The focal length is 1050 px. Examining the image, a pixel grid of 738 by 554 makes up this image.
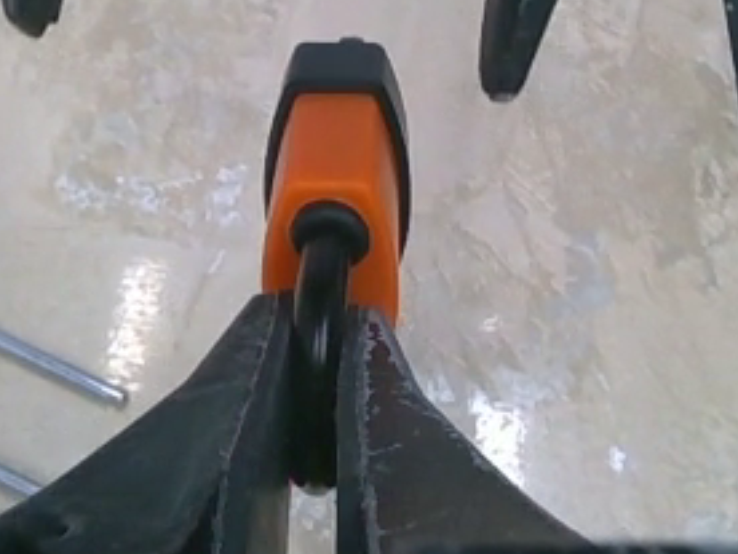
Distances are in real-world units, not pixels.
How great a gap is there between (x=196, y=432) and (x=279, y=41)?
0.372 m

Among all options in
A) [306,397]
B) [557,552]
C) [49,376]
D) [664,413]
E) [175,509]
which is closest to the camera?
[557,552]

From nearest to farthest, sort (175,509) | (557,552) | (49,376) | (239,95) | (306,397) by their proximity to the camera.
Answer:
(557,552)
(175,509)
(306,397)
(49,376)
(239,95)

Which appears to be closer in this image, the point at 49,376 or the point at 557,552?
the point at 557,552

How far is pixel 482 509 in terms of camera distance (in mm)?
80

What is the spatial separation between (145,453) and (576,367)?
329 mm

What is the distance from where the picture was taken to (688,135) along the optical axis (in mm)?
463

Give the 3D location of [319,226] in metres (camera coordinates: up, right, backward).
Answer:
(0.007, -0.007, -0.143)

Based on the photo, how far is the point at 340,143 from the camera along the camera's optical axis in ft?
0.500

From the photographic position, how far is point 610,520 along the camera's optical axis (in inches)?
15.09

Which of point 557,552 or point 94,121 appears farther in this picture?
point 94,121

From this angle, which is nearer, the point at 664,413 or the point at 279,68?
the point at 664,413

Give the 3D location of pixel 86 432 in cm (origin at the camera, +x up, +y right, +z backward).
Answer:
(-5.3, -9.7, -36.8)

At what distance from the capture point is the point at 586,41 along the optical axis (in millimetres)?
477

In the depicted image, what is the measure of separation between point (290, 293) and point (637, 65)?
1.222 ft

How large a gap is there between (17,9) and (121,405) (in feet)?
0.787

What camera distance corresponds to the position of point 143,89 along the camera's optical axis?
42.9 centimetres

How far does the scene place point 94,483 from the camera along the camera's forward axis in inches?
3.39

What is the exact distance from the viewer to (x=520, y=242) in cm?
42.5

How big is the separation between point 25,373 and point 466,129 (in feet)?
0.665

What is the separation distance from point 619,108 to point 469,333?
5.31 inches

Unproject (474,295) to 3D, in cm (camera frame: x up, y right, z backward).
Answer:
(-0.7, 4.1, -41.2)

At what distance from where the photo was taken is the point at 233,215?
41.1cm
